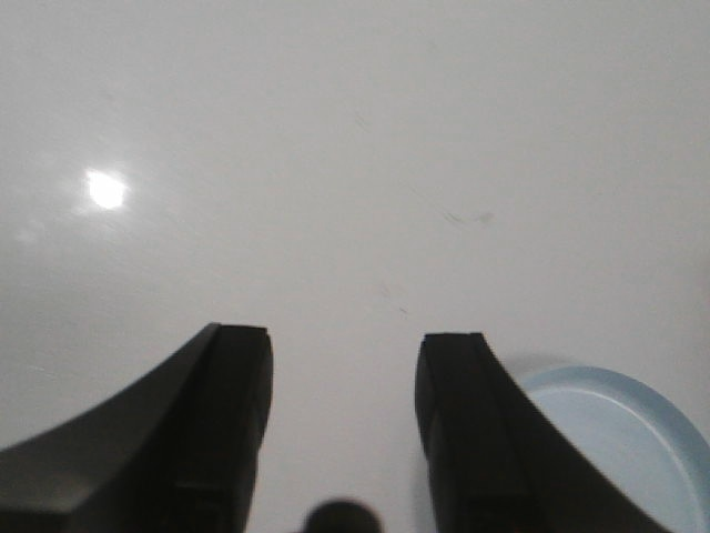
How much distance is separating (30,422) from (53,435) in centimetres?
26.4

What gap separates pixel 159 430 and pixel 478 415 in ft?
0.16

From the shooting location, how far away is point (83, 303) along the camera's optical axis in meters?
0.31

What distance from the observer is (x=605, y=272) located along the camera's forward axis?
15.09 inches

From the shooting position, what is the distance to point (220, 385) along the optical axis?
0.313 ft

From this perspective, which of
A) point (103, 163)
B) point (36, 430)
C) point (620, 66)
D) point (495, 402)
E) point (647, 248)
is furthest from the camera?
point (620, 66)

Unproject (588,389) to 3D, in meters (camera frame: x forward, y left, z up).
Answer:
(0.355, -0.151, -0.095)

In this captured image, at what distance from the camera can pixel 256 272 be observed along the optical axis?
33.6 cm

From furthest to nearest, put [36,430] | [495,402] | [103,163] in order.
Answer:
[103,163], [36,430], [495,402]

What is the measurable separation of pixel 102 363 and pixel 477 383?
26.9 cm

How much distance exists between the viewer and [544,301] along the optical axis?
0.37 metres

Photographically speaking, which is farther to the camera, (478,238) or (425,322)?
(478,238)

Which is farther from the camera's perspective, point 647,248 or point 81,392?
point 647,248

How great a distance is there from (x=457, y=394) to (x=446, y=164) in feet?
1.00

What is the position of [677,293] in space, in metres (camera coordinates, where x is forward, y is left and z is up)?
(0.390, -0.228, -0.037)

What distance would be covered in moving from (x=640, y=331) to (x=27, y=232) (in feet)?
1.29

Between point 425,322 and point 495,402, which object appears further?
point 425,322

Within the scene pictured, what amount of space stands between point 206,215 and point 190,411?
26.3 centimetres

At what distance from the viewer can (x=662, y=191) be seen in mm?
412

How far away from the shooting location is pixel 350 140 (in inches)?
14.71

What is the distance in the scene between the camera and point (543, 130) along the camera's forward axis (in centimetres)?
40.7

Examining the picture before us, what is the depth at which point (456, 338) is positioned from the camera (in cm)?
11.2

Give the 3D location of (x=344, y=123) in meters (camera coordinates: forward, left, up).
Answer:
(0.376, 0.008, 0.082)
